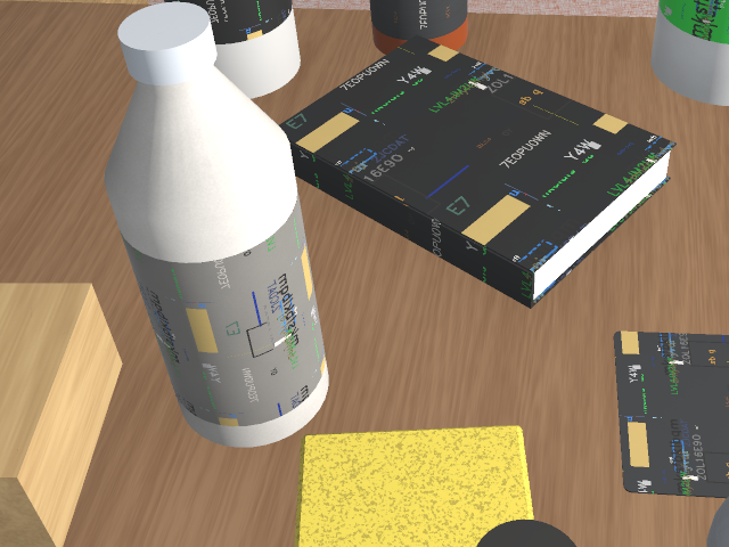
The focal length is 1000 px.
<question>How far does point (461, 33) sit from the bottle @ (215, 236) (millimeters)?</question>
<answer>341 mm or so.</answer>
<question>What's the spatial distance between the block @ (16, 418) and point (697, 367) (millimeters)?</question>
<answer>About 285 mm apart.</answer>
<question>Determine whether point (461, 33) is positioned at a distance of less than 1000 mm from the camera.</question>
<answer>Yep.</answer>
<question>Which is at less depth: the bottle @ (215, 236) or point (697, 367)?</question>
<answer>Closer: the bottle @ (215, 236)</answer>
<question>Does the block @ (16, 418) sit beyond the 700 mm mark from the camera?</question>
<answer>Nope.</answer>
